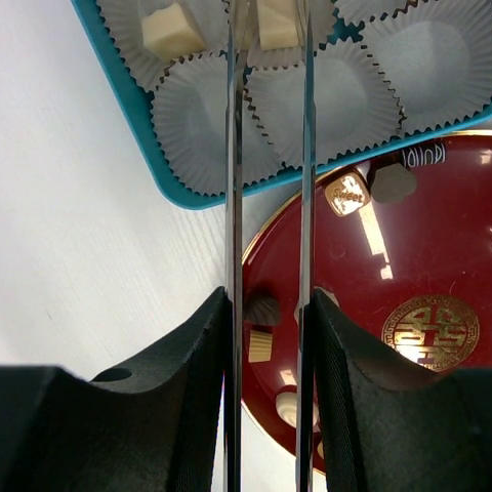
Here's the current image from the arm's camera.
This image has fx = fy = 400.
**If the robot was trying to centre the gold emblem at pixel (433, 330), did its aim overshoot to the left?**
Yes

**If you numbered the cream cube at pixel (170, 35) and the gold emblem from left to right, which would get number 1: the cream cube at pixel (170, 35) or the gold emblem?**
The cream cube

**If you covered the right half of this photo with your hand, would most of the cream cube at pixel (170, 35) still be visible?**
Yes

